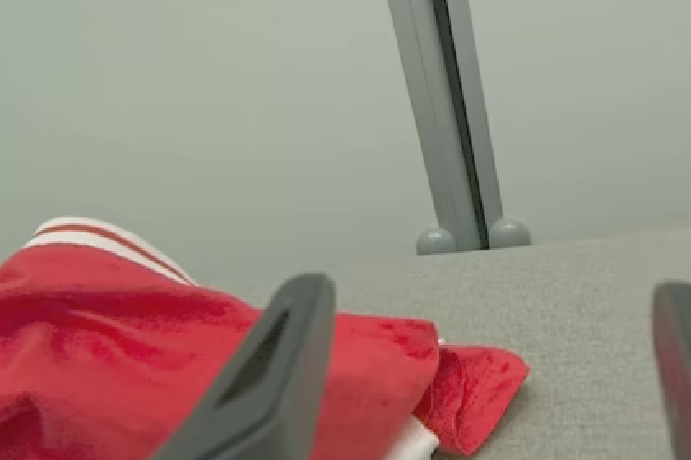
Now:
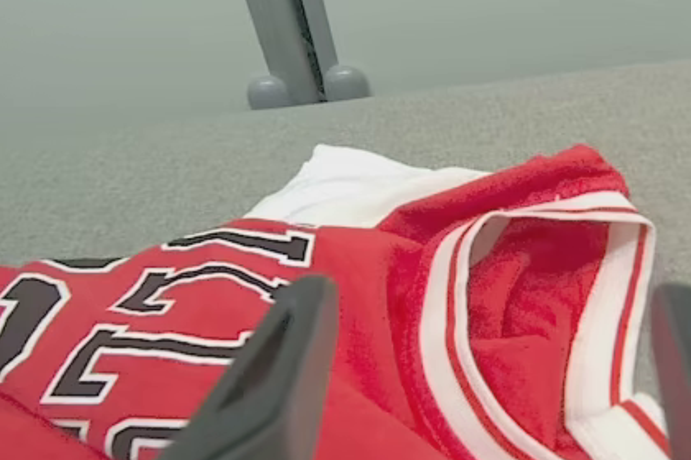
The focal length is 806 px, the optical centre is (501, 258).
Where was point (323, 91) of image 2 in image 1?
[486, 241]
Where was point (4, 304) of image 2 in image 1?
hidden
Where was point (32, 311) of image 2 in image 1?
hidden
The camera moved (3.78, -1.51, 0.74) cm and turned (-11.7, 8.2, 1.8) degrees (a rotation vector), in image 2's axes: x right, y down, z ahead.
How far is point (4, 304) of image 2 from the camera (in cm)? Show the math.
In image 1: hidden, so can't triangulate
Estimated depth ≈ 25.4 cm
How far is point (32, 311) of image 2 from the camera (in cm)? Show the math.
In image 1: hidden, so can't triangulate
Estimated depth ≈ 25.1 cm
